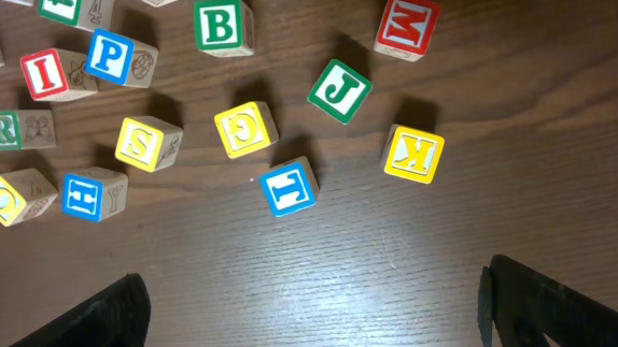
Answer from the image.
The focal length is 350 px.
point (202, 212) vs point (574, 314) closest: point (574, 314)
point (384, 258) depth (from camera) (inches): 10.3
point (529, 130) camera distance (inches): 9.2
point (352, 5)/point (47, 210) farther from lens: point (47, 210)
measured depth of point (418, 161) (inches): 8.5
